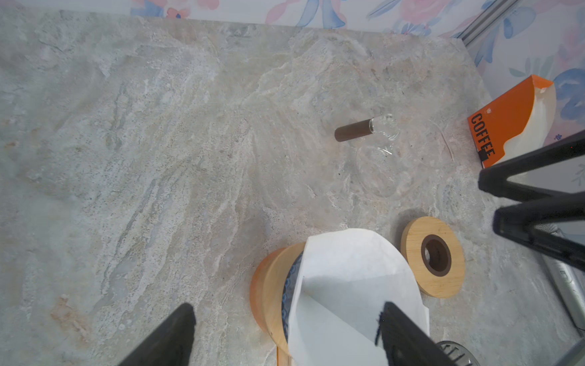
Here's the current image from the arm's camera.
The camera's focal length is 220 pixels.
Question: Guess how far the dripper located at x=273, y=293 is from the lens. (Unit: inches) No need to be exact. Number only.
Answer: 8

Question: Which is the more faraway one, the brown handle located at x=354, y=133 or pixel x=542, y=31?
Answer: pixel x=542, y=31

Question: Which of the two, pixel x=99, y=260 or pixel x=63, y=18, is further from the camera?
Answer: pixel x=63, y=18

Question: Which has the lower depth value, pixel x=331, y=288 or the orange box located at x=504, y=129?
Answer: pixel x=331, y=288

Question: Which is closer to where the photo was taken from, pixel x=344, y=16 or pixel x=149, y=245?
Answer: pixel x=149, y=245

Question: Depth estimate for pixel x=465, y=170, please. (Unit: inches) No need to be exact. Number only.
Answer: 19

